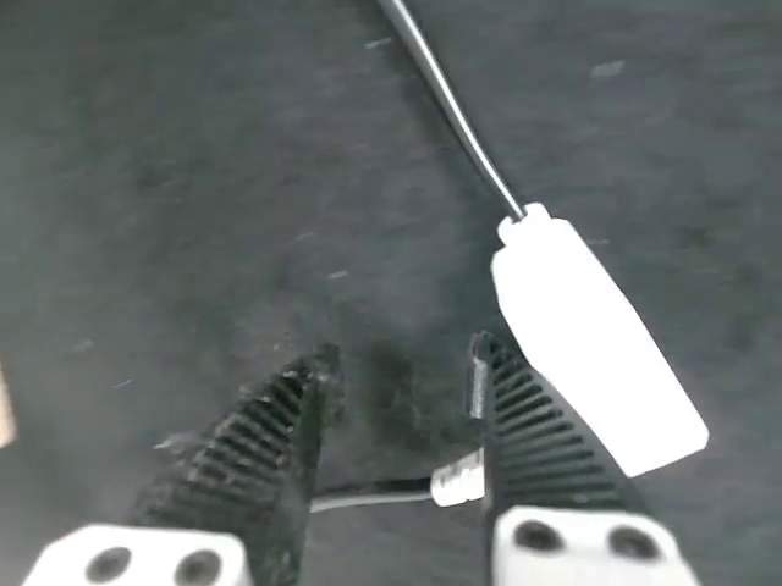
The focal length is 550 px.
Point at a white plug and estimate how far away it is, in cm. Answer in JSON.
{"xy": [599, 353], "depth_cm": 11.4}
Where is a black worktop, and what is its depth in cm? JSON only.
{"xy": [160, 160], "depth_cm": 12.9}
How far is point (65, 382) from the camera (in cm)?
16.9
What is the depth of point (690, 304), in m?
0.125
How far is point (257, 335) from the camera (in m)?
0.149
